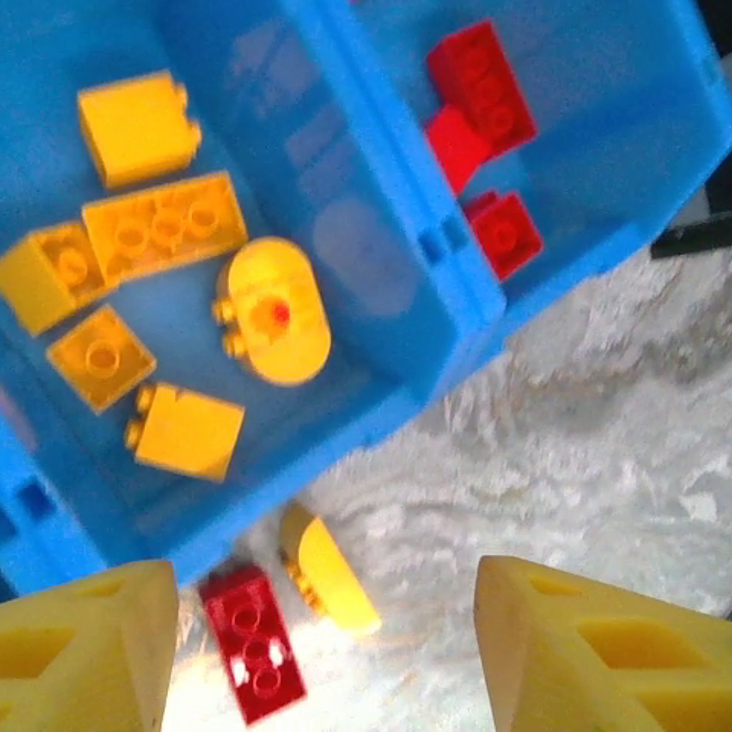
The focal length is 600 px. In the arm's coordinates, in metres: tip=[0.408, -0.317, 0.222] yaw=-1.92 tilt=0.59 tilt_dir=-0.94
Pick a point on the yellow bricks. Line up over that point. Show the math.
Yellow bricks: at (163, 226)
Going straight down, the gripper lands at: (186, 465)
Gap right in the picture: about -0.009 m
Gap up in the picture: about 0.102 m
Picture right, in the arm's axes = (cos(yaw), sin(yaw)) = (cos(-1.92), sin(-1.92)) = (-0.342, -0.940)
Picture up, in the arm's axes = (-sin(yaw), cos(yaw)) = (0.940, -0.342)
Move = gap right * picture right + gap up * picture up = -0.009 * (-0.342, -0.940) + 0.102 * (0.940, -0.342) = (0.099, -0.026) m
New position = tip + move = (0.408, -0.317) + (0.099, -0.026) = (0.507, -0.343) m
Length of the move = sqrt(0.099^2 + (-0.026)^2) = 0.102 m
Lined up before moving (within 0.02 m)? 0.102 >= 0.02, so no
